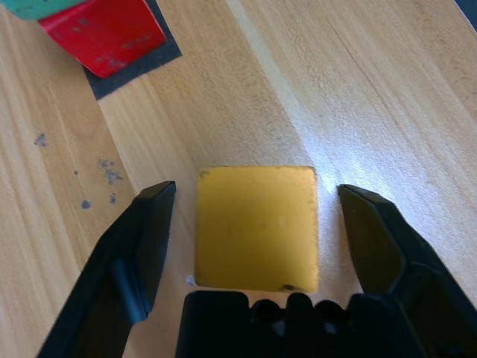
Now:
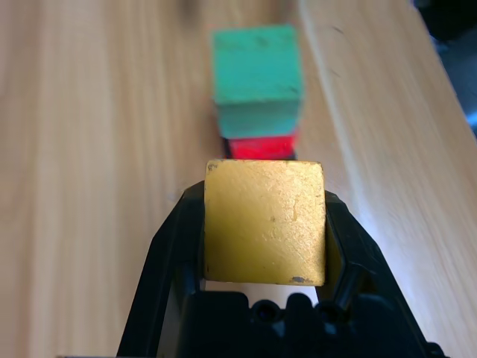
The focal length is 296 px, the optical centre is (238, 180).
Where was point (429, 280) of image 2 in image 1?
[372, 148]
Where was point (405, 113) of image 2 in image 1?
out of view
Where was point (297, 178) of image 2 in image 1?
moved
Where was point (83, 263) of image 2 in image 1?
out of view
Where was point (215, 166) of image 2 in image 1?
moved
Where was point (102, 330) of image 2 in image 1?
out of view
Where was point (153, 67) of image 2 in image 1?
out of view
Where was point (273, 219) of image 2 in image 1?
moved
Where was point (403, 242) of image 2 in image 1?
[329, 110]
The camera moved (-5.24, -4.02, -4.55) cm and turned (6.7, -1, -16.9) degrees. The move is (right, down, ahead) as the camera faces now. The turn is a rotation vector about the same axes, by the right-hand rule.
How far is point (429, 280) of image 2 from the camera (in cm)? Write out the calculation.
Same point in image 1: (372, 148)
Lens distortion: small
Without the rotation = (372, 148) rotated by (-6.7, 1, 16.9) degrees = (377, 224)
Parallax in y = 224 − 280 = -56 px
Pixels from centre = 224 − 180 = 44 px
Depth = (focal length × move down − pixels from centre × move ahead) ÷ parallax = (296 × (-4.02) − 44 × (-4.55)) ÷ (-56) = (-1189.92 − (-200.2)) ÷ (-56) = -989.72 ÷ (-56) = 17.7 cm
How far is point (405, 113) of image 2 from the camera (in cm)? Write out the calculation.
Same point in image 1: out of view, so can't triangulate
Estimated depth ≈ 20.7 cm
